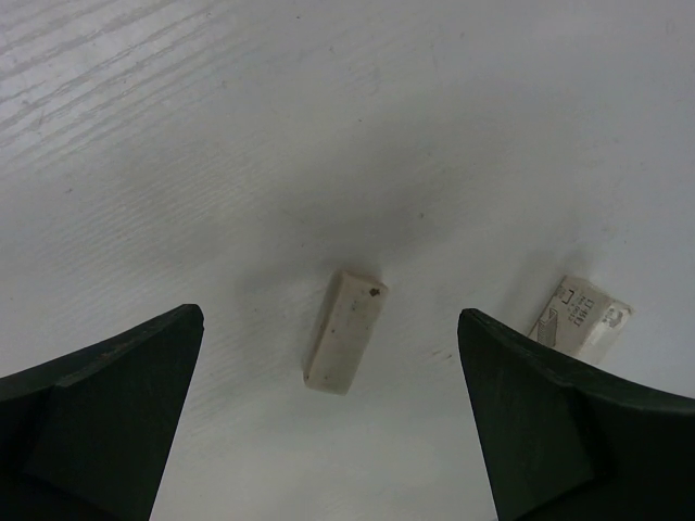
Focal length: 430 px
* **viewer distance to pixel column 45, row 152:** 15 centimetres
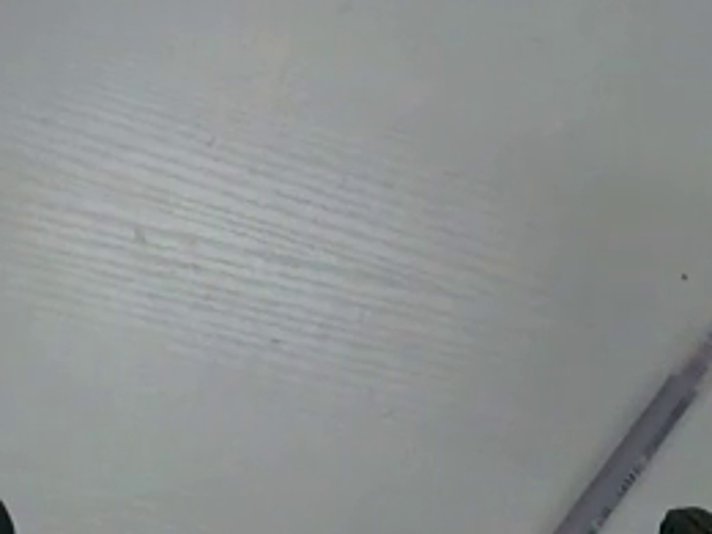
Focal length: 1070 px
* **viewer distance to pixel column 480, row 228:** 37 centimetres
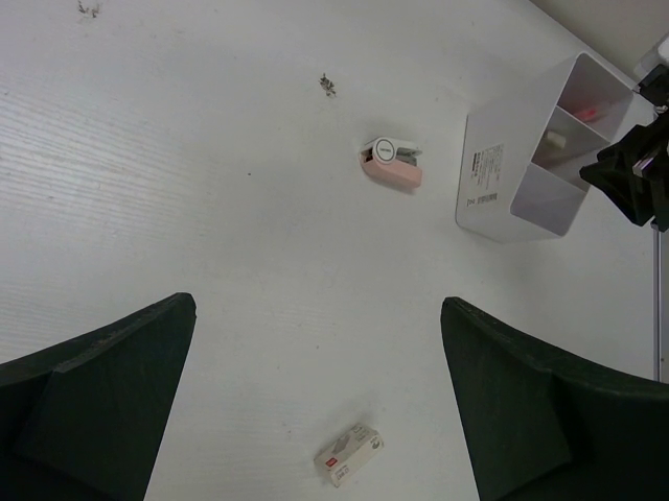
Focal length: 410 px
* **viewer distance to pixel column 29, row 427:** 7 centimetres
